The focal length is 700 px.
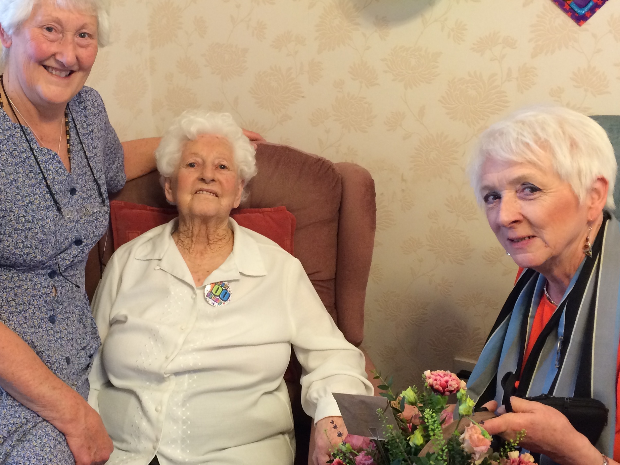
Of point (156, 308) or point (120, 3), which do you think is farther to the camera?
point (120, 3)

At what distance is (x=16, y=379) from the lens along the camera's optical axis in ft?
4.57

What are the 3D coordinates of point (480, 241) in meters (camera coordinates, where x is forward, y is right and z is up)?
(2.23, 0.53, -0.03)

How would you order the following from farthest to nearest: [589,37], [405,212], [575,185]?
[405,212] → [589,37] → [575,185]

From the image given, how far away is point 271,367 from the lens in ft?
5.47

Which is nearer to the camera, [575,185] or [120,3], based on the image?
[575,185]

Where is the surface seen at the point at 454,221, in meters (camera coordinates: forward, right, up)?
(2.25, 0.45, 0.04)

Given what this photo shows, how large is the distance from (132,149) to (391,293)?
3.31ft

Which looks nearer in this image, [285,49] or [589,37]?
[589,37]

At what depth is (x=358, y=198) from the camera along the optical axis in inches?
76.3

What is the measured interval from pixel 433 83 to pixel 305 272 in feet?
2.41

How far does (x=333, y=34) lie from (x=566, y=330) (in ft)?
4.24

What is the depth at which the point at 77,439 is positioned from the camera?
1.45 metres

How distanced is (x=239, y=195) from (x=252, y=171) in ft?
0.26

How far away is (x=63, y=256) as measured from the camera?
1554 mm

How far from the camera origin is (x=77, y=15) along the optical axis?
1491 mm

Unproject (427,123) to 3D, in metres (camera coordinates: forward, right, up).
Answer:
(2.20, 0.36, 0.34)

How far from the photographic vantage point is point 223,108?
250 cm

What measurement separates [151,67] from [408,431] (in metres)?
1.88

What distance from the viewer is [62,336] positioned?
5.10 ft

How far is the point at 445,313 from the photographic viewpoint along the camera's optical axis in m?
2.35

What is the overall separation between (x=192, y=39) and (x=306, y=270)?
3.43ft

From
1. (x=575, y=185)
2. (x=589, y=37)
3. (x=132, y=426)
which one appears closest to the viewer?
(x=575, y=185)
